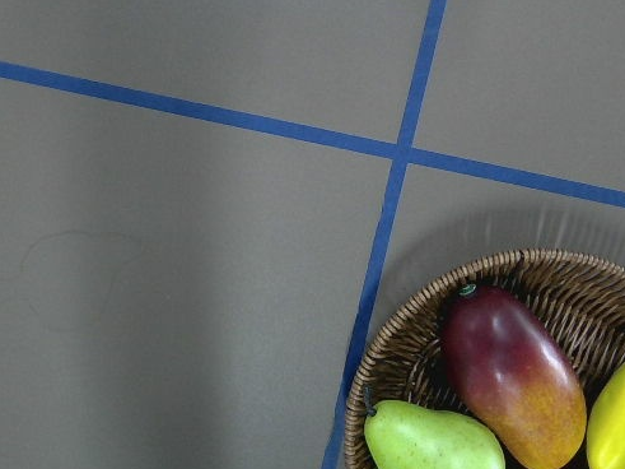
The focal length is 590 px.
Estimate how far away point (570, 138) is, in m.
0.382
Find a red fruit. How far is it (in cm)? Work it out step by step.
Position in the image: (511, 375)
Edges: (451, 307), (580, 446)
Size in pixels = sqrt((580 - 451)^2 + (446 - 307)^2) = 190 px
Real size: about 10.7 cm
Distance from the camera = focal length * real size / size in pixels = 590 * 10.7 / 190 = 33.2 cm
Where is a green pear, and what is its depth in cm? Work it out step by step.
Position in the image: (429, 453)
Edges: (369, 448), (500, 448)
Size in pixels = 500 - 369 = 131 px
Real size: about 7.5 cm
Distance from the camera = focal length * real size / size in pixels = 590 * 7.5 / 131 = 33.8 cm
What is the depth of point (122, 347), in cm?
39.4
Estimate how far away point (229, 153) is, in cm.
38.1
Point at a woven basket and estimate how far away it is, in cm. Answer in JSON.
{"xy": [602, 311], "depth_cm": 38.1}
